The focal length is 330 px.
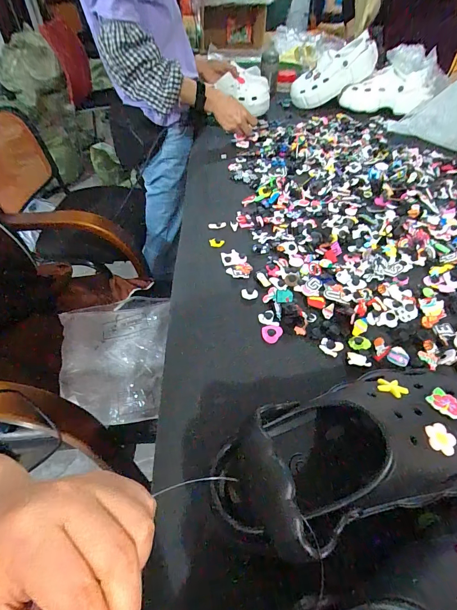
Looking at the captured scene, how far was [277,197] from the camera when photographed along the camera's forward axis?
0.670 m

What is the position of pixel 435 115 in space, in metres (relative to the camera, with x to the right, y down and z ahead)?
(0.511, -0.467, 0.818)

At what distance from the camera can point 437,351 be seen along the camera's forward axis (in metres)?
0.416

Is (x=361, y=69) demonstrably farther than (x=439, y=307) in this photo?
Yes

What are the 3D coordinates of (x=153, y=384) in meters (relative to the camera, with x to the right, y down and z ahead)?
(-0.176, 0.187, 0.778)

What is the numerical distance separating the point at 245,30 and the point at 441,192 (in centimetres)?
197.4

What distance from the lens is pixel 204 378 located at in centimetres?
41.0

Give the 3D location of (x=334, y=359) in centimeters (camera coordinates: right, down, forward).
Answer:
(13.2, 6.8, 41.1)

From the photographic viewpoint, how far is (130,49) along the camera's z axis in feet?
2.369

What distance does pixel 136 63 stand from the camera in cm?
74.0

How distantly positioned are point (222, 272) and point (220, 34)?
195.0 centimetres

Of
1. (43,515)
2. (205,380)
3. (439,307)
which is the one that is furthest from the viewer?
(439,307)

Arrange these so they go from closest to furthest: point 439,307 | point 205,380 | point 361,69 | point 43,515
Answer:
point 43,515, point 205,380, point 439,307, point 361,69

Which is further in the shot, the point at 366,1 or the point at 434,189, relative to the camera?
the point at 366,1

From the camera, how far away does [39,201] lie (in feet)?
6.088

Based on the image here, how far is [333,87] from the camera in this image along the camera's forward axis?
1.055 m

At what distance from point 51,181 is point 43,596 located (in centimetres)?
191.2

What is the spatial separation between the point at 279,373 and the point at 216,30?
7.000 ft

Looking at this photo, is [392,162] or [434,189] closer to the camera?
[434,189]

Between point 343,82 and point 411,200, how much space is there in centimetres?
62.9

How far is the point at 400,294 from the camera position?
0.485m

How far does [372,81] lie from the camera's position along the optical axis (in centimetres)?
103.0

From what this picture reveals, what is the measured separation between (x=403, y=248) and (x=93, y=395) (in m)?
0.686
